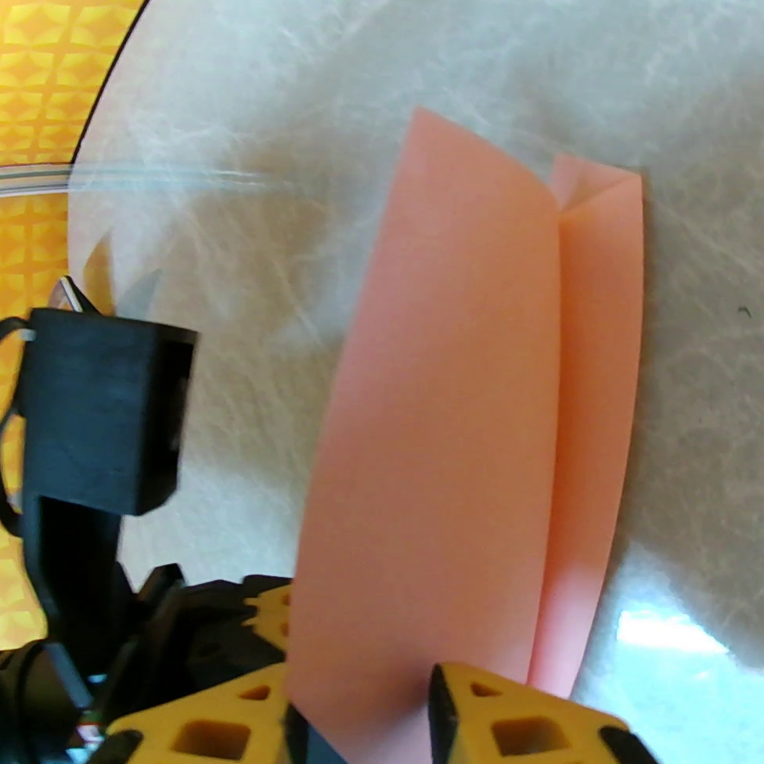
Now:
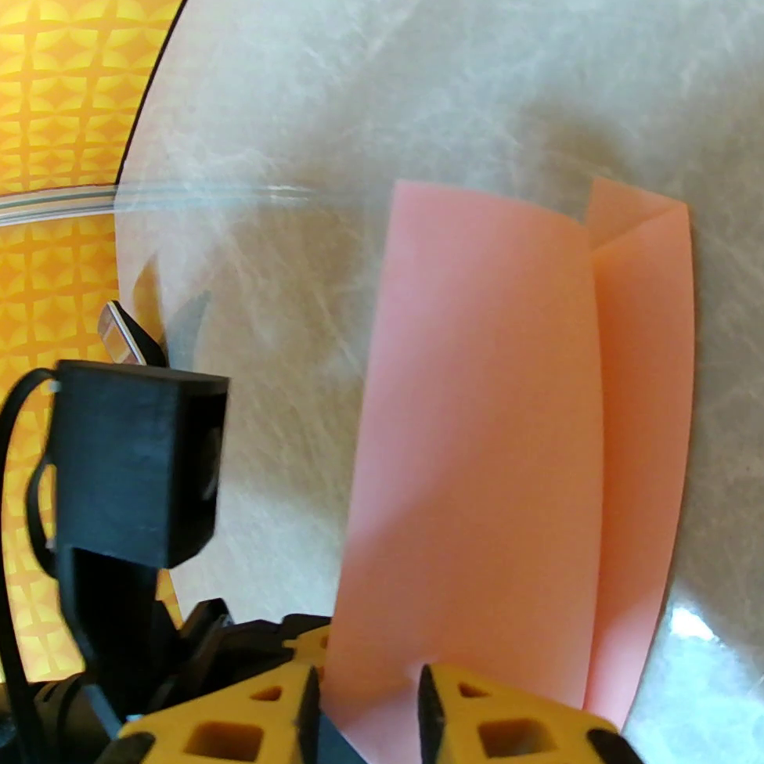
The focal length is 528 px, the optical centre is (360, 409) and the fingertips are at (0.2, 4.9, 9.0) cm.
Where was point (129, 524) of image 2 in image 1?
[99, 469]
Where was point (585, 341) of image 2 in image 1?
[544, 298]
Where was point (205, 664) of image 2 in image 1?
[166, 624]
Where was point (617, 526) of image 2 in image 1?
[572, 479]
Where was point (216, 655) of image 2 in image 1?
[177, 615]
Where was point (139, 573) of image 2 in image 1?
[102, 529]
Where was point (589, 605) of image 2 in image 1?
[538, 561]
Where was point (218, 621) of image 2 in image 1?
[173, 585]
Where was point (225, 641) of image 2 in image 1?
[185, 600]
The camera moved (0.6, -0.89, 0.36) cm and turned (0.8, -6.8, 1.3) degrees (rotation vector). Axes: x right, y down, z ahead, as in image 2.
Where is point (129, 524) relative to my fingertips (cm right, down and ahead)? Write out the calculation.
In image 1: (99, 469)
Lens distortion: too large to triangulate
Depth by eye ≈ 10.1 cm
Right of the camera ≈ -4.9 cm
Down from the camera ≈ 2.4 cm
Offset = (right, down, depth) − fingertips = (-4.9, 2.4, 10.1) − (0.2, 4.9, 9.0) = (-5.1, -2.5, 1.1) cm
If I closed now, would that point be between the fingertips? no
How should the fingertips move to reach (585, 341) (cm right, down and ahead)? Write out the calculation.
In image 1: (544, 298)
Lens distortion: small
Corrected for the turn = (544, 298) rotated by (-0.8, 6.8, -1.3) degrees = (614, 295)
Shift in y = 295 − 341 = -46 px
Pixels from centre = 295 − 409 = -114 px
Depth = (focal length × move down − pixels from centre × move ahead) ÷ shift = (528 × (-0.89) − (-114) × 0.36) ÷ (-46) = (-469.92 − (-41.04)) ÷ (-46) = -428.88 ÷ (-46) = 9.3 cm
Right of the camera ≈ 4.3 cm
Down from the camera ≈ -1.3 cm
Offset = (right, down, depth) − fingertips = (4.3, -1.3, 9.3) − (0.2, 4.9, 9.0) = (4.1, -6.2, 0.3) cm
If I closed now, would that point be between the fingertips? no
